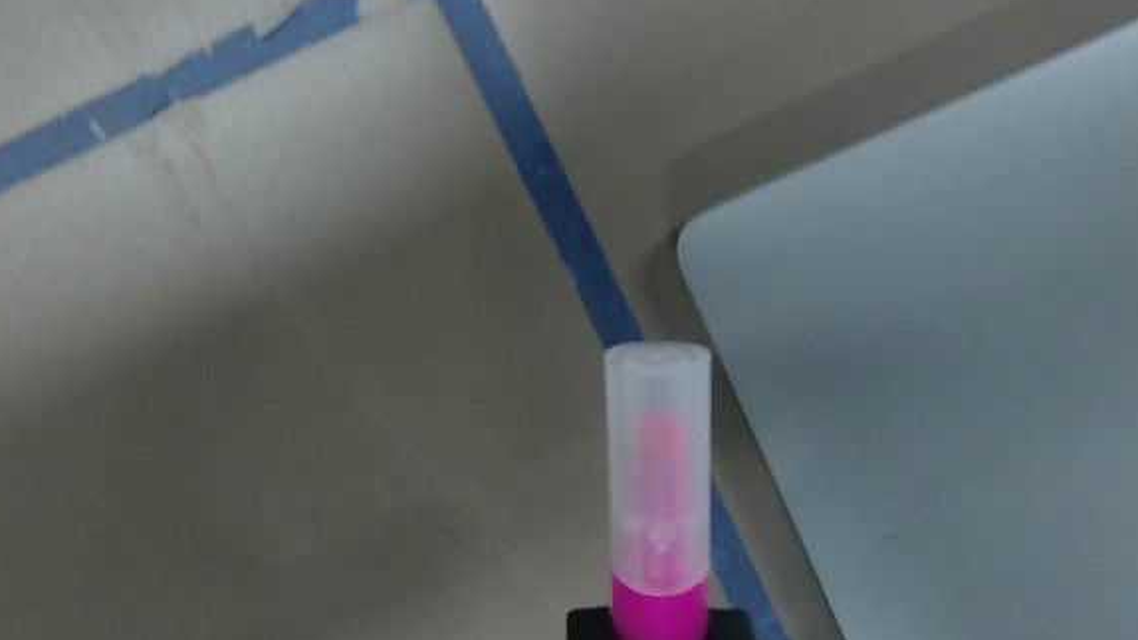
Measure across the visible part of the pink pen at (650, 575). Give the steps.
True size ≈ 1.5 cm
Edges: (613, 575), (706, 575)
Apparent size = 706 - 613 = 93 px
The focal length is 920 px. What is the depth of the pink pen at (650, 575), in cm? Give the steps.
Depth = focal length * true size / apparent size = 920 * 1.5 / 93 = 14.8 cm
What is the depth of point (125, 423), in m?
0.233
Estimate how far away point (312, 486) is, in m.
0.236
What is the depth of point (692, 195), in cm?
22.3
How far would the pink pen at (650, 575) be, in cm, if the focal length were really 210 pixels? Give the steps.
Depth = focal length * true size / apparent size = 210 * 1.5 / 93 = 3.4 cm
